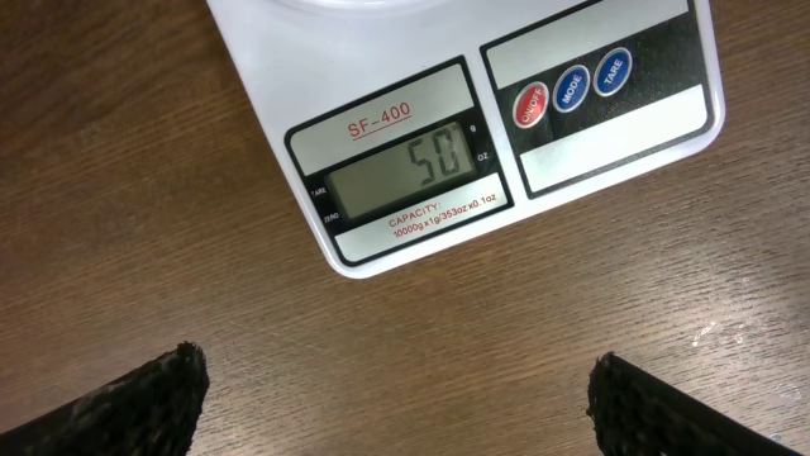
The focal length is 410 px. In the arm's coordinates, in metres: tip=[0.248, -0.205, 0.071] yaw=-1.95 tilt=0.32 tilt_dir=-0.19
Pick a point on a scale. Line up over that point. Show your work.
Scale: pixel (394, 63)
Where the gripper would land: (415, 281)
Error right in the image ~ -0.007 m
Error up in the image ~ 0.082 m
Image right, in the arm's axes = (cos(yaw), sin(yaw)) = (cos(-1.95), sin(-1.95)) = (-0.370, -0.929)
Image up, in the arm's axes = (-sin(yaw), cos(yaw)) = (0.929, -0.370)
Move = error right * image right + error up * image up = -0.007 * (-0.370, -0.929) + 0.082 * (0.929, -0.370) = (0.079, -0.024) m
New position = tip + move = (0.248, -0.205) + (0.079, -0.024) = (0.327, -0.229) m
Length of the move = sqrt(0.079**2 + (-0.024)**2) = 0.083 m
Lined up before moving (within 0.02 m)? 0.083 >= 0.02, so no
